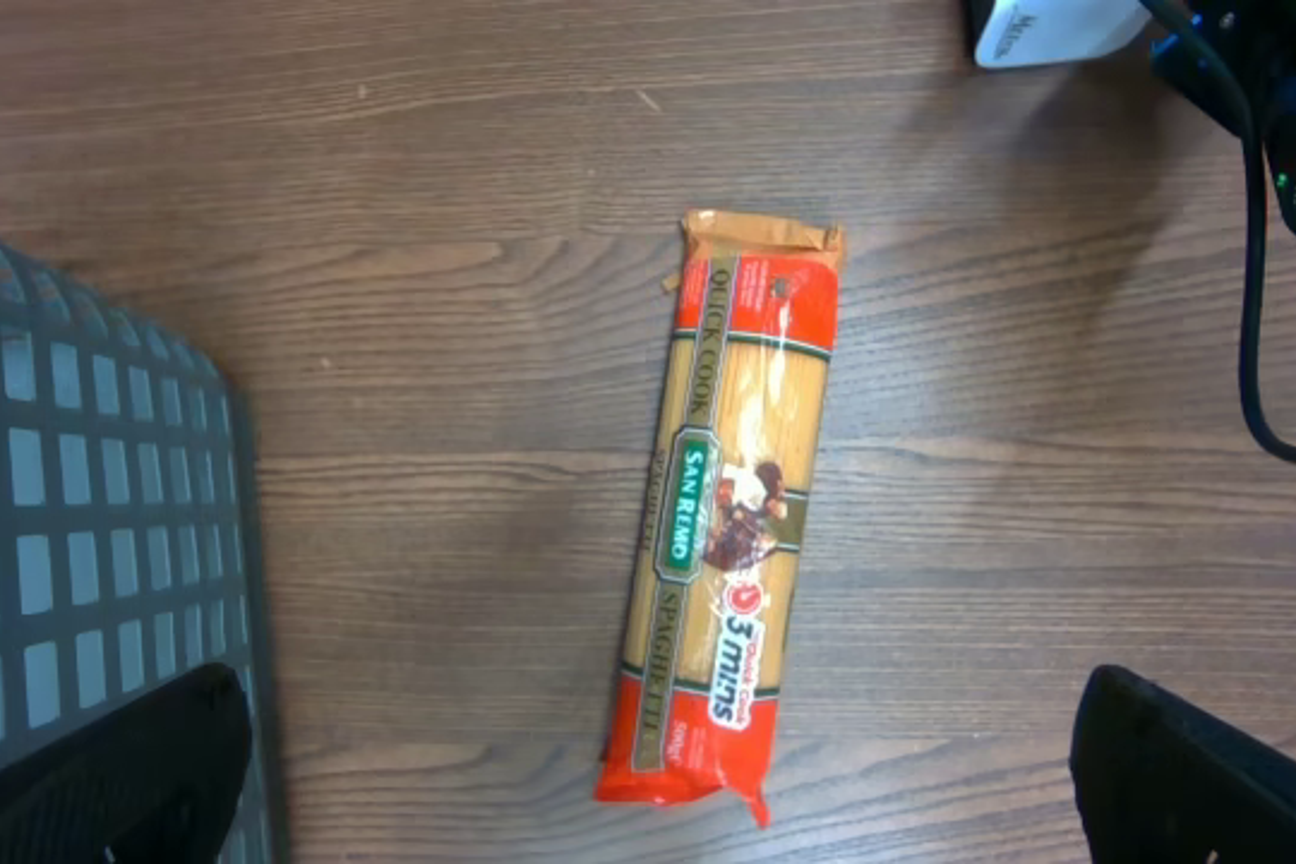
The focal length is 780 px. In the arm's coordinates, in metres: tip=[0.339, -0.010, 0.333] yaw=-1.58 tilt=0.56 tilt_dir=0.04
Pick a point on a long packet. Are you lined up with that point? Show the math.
Long packet: at (728, 490)
Where the gripper would land: (664, 559)
Error right in the picture ≈ 0.033 m
Error up in the picture ≈ 0.036 m
Picture right, in the arm's axes = (cos(yaw), sin(yaw)) = (cos(-1.58), sin(-1.58)) = (-0.009, -1.000)
Picture up, in the arm's axes = (-sin(yaw), cos(yaw)) = (1.000, -0.009)
Move = error right · picture right + error up · picture up = 0.033 · (-0.009, -1.000) + 0.036 · (1.000, -0.009) = (0.036, -0.033) m
Target = tip + move = (0.339, -0.010) + (0.036, -0.033) = (0.375, -0.043) m
Length of the move = √(0.036² + (-0.033)²) = 0.049 m
Lined up (within 0.02 m)? 0.049 ≥ 0.02, so no
